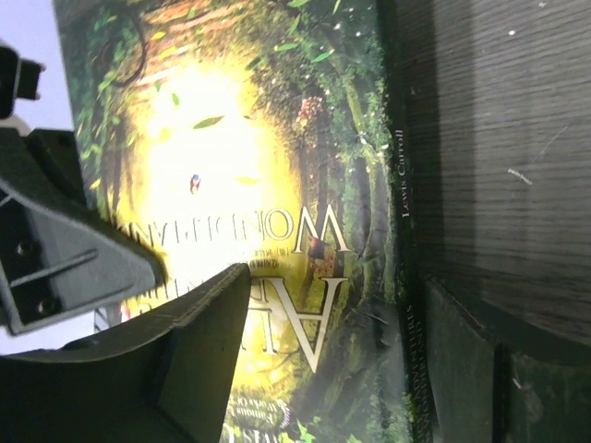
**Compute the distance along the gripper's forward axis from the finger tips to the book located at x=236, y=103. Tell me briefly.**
Estimated 47 mm.

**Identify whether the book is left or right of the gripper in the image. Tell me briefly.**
I'm going with left.

